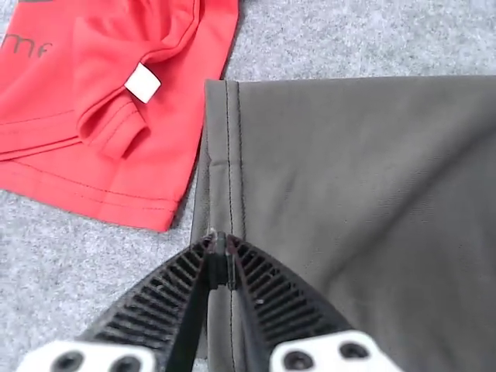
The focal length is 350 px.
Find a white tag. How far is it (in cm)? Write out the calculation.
Pixel: (142, 82)
Edges: (131, 74), (154, 92)
Span in the image = sqrt((154 - 131)**2 + (92 - 74)**2) = 29 px
Actual span ~ 1.6 cm
Depth = focal length * actual span / span in the image = 350 * 1.6 / 29 = 19.3 cm
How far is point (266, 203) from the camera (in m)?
0.189
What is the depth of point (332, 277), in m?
0.178
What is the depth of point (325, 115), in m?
0.192
